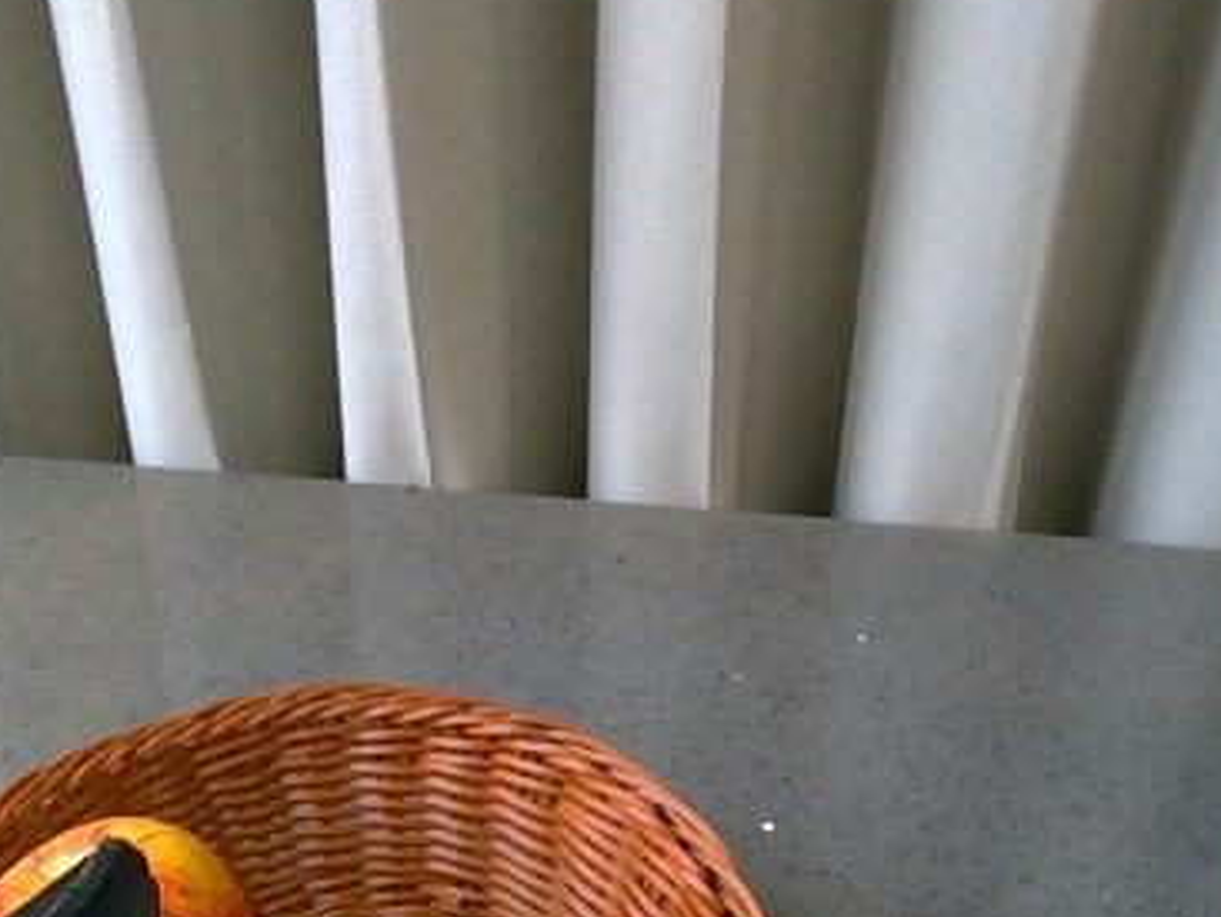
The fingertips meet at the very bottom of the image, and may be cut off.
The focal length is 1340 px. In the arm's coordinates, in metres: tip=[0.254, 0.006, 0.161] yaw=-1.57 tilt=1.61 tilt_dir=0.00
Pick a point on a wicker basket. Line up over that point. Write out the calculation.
Wicker basket: pixel (715, 895)
Spot straight below the gripper: below the picture
Gap right in the picture ≈ 0.036 m
Gap up in the picture ≈ 0.184 m
Picture right, in the arm's axes = (cos(yaw), sin(yaw)) = (cos(-1.57), sin(-1.57)) = (0.001, -1.000)
Picture up, in the arm's axes = (-sin(yaw), cos(yaw)) = (1.000, 0.001)
Move = gap right × picture right + gap up × picture up = 0.036 × (0.001, -1.000) + 0.184 × (1.000, 0.001) = (0.184, -0.036) m
New position = tip + move = (0.254, 0.006) + (0.184, -0.036) = (0.438, -0.030) m
Distance to move = √(0.184² + (-0.036)²) = 0.187 m
Lined up before moving (within 0.02 m)? 0.187 ≥ 0.02, so no
